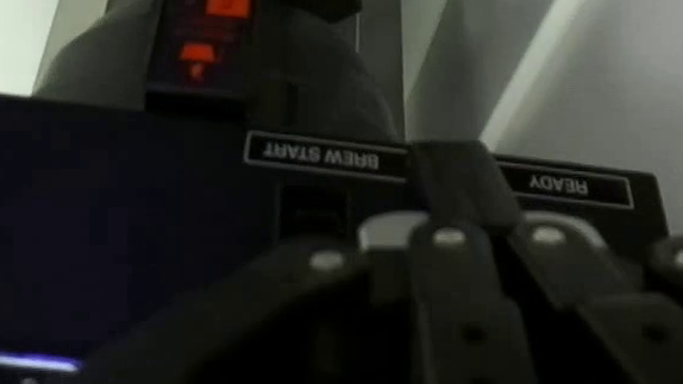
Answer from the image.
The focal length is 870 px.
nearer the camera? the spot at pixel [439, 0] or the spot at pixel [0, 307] the spot at pixel [0, 307]
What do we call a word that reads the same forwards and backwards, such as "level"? It is called a palindrome.
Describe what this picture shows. A close-up, upside-down view of a dark panel with white-lettered labels and glowing red-orange symbols, with dark, blurry gripper parts in the foreground.
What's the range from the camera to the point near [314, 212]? 0.190m
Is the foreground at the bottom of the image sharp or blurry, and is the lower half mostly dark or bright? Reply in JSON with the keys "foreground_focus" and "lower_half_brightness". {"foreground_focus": "blurry", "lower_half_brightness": "dark"}
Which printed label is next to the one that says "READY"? The "BREW START" label is next to it.
